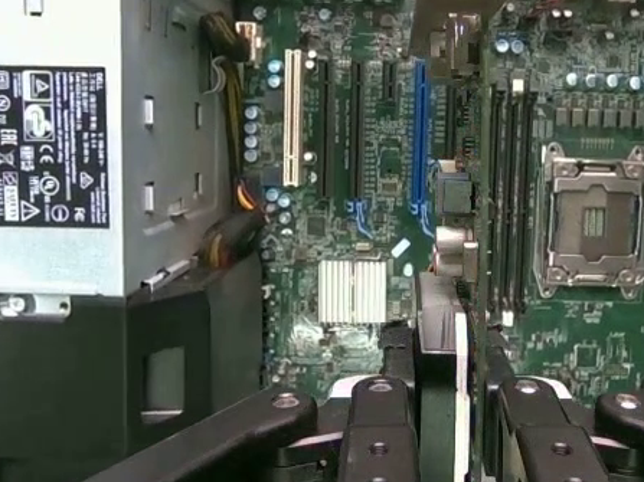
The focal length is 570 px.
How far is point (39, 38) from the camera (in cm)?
22.1
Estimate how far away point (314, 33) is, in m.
0.36
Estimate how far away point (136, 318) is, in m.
0.23
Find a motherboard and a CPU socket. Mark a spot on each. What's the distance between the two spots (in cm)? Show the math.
Motherboard: pixel (575, 157), depth ~ 37.1 cm
CPU socket: pixel (591, 200), depth ~ 37.0 cm
Gap across the image ~ 3.0 cm
Depth gap = 37.1 - 37.0 = 0.1 cm
Total distance = sqrt(gap across the image**2 + depth gap**2) = sqrt(3.0**2 + 0.1**2) = 3.0 cm
